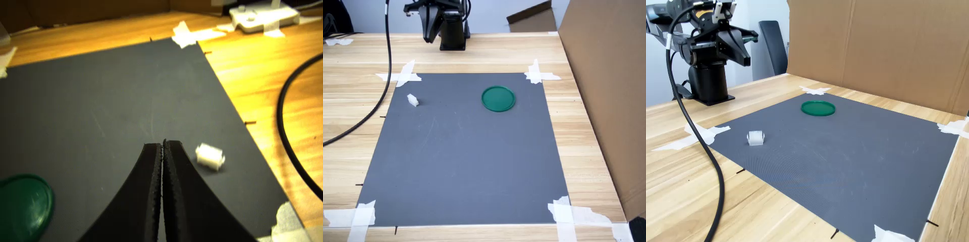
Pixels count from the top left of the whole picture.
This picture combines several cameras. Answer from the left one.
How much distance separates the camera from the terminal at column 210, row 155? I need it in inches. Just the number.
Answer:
10.8
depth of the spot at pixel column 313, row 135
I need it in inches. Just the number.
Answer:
11.5
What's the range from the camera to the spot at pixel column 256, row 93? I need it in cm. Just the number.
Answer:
33.6
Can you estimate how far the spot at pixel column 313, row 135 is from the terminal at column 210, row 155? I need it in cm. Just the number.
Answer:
10.3
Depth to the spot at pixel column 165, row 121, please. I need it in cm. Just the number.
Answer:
32.3
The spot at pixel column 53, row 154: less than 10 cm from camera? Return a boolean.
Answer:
false
